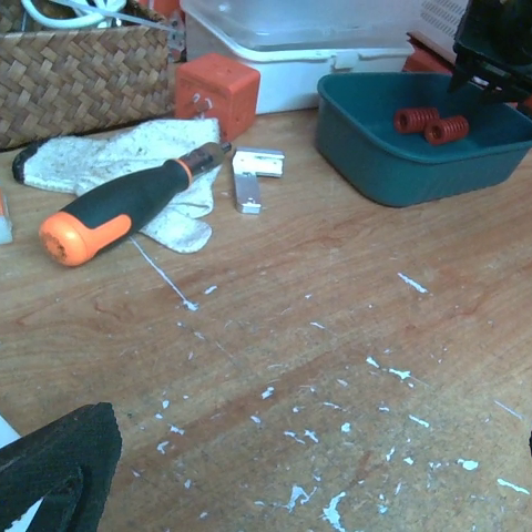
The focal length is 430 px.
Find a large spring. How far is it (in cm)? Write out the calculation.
Pixel: (444, 130)
Endpoints: (424, 134), (468, 126)
Size in pixels = √((468 - 424)² + (134 - 126)²) = 45 px
Physical size ≈ 5.7 cm
Depth = focal length · physical size / size in pixels = 430 · 5.7 / 45 = 54.5 cm
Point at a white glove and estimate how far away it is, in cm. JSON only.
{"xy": [71, 165], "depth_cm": 33.9}
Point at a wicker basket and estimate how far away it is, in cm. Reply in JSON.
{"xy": [33, 85], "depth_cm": 32.0}
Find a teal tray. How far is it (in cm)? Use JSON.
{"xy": [398, 171], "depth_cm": 37.8}
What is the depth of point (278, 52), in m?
0.437
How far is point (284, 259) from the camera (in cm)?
33.2
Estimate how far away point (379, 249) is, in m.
0.369
